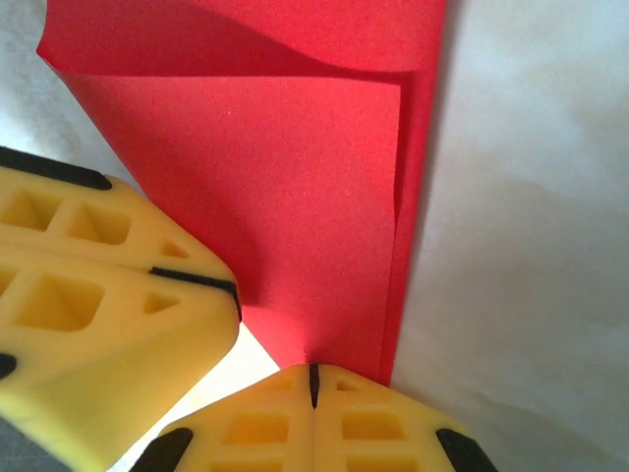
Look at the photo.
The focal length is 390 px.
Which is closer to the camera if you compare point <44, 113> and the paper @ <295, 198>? the paper @ <295, 198>
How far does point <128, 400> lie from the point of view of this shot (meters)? 0.066 m
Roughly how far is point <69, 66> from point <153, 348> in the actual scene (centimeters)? 7.9 cm
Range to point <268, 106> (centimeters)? 6.9 cm
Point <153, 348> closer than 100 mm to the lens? yep
